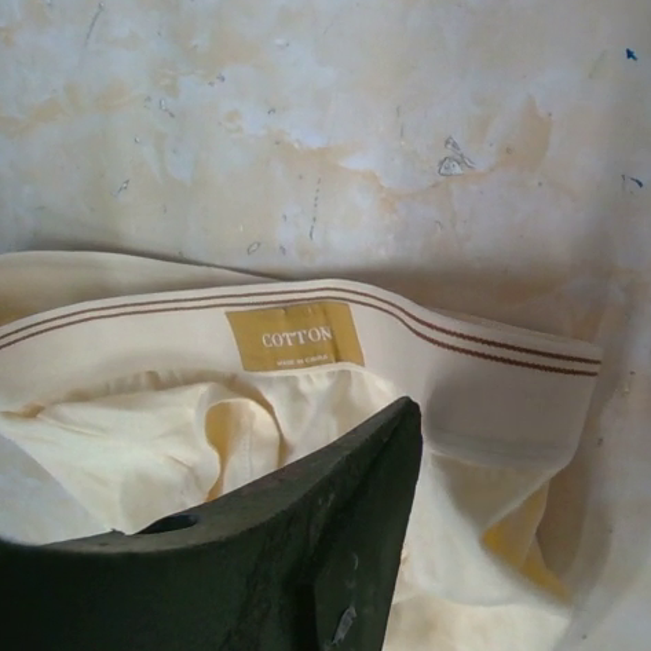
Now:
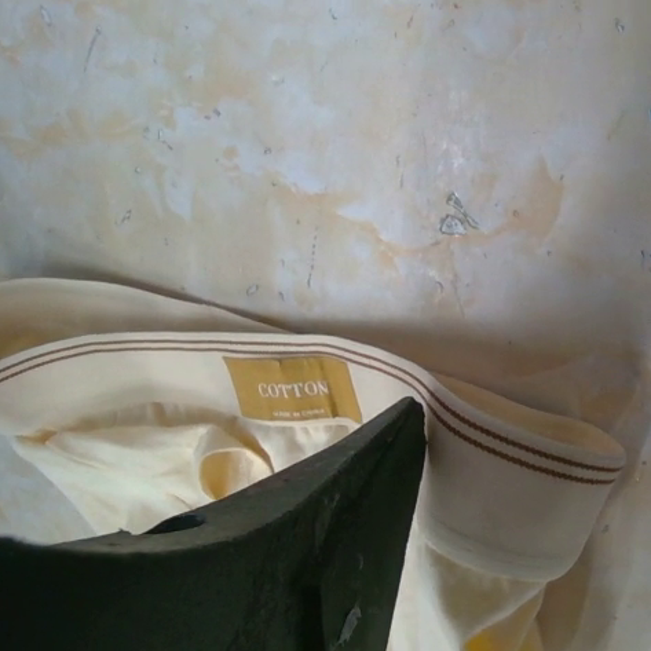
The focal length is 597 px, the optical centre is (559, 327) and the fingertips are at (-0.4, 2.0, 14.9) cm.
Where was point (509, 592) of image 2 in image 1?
[517, 482]
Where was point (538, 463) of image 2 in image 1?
[531, 360]
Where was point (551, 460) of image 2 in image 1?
[541, 356]
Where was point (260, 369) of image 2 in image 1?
[264, 319]
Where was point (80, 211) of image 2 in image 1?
[73, 185]
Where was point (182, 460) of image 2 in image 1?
[182, 421]
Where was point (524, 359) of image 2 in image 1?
[519, 286]
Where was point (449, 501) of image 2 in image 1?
[452, 411]
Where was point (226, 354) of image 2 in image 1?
[228, 308]
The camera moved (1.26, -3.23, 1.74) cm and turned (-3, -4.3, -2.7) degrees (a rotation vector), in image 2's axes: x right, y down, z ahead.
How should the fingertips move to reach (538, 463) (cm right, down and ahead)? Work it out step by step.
Same point in image 1: (531, 360)
Lens distortion: small
With the camera's turn undone = (531, 360) rotated by (3, 4.3, 2.7) degrees = (575, 328)
Shift in y = 328 - 463 = -135 px
Pixels from centre = 328 - 327 = 1 px
Depth = (focal length × move down - pixels from centre × move ahead) / shift = (597 × (-3.23) - 1 × 1.74) / (-135) = (-1928.31 - 1.74) / (-135) = -1930.05 / (-135) = 14.3 cm
Right of the camera = (x - centre x) × depth / focal length = (538 - 559) × 14.3 / 597 = -0.5 cm
Down from the camera = (y - centre y) × depth / focal length = (463 - 327) × 14.3 / 597 = 3.3 cm
Offset = (right, down, depth) - fingertips = (-0.5, 3.3, 14.3) - (-0.4, 2.0, 14.9) = (-0.1, 1.3, -0.6) cm
Would closing now pinch that exact spot? yes
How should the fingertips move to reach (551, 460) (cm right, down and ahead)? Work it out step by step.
Same point in image 1: (541, 356)
Lens distortion: small
With the camera's turn undone = (541, 356) rotated by (3, 4.3, 2.7) degrees = (585, 325)
Shift in y = 325 - 460 = -135 px
Pixels from centre = 325 - 327 = -2 px
Depth = (focal length × move down - pixels from centre × move ahead) / shift = (597 × (-3.23) - (-2) × 1.74) / (-135) = (-1928.31 - (-3.48)) / (-135) = -1924.83 / (-135) = 14.3 cm
Right of the camera = (x - centre x) × depth / focal length = (551 - 559) × 14.3 / 597 = -0.2 cm
Down from the camera = (y - centre y) × depth / focal length = (460 - 327) × 14.3 / 597 = 3.2 cm
Offset = (right, down, depth) - fingertips = (-0.2, 3.2, 14.3) - (-0.4, 2.0, 14.9) = (0.2, 1.2, -0.6) cm
Would closing now pinch that exact spot? yes
